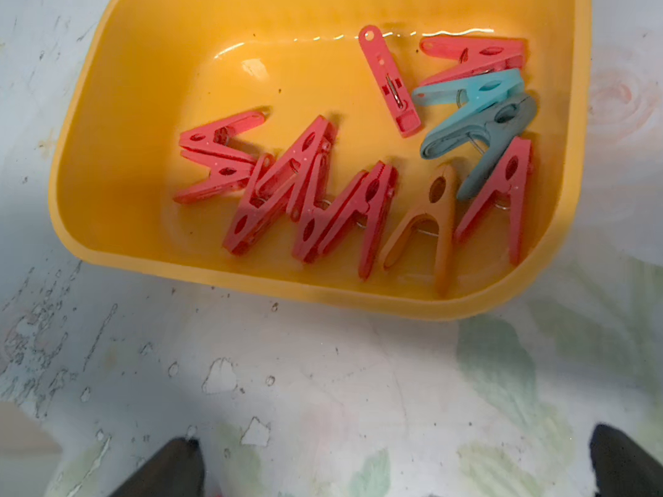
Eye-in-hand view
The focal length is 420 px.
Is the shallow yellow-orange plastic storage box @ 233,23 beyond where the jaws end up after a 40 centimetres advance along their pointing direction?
No.
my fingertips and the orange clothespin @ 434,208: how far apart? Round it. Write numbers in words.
Twelve centimetres.
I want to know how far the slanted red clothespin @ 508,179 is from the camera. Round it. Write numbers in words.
Twenty centimetres.
